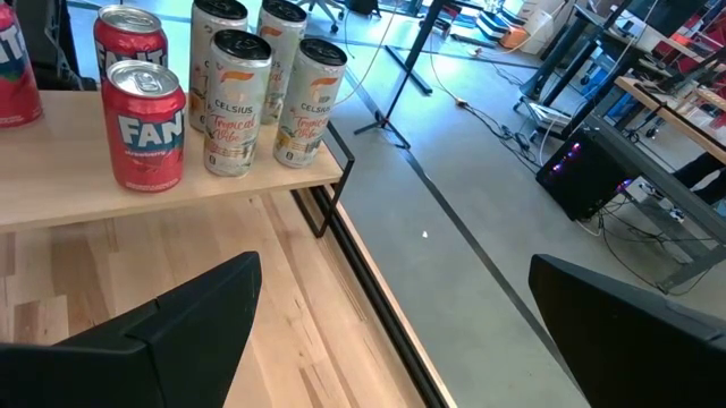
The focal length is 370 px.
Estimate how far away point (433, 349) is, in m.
1.551
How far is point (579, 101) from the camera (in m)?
4.166
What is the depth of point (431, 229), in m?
2.054
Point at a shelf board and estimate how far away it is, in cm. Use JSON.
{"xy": [61, 190], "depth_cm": 35.1}
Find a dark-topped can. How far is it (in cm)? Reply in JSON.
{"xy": [319, 66], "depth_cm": 38.8}
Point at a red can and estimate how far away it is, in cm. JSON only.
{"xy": [129, 35], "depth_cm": 35.8}
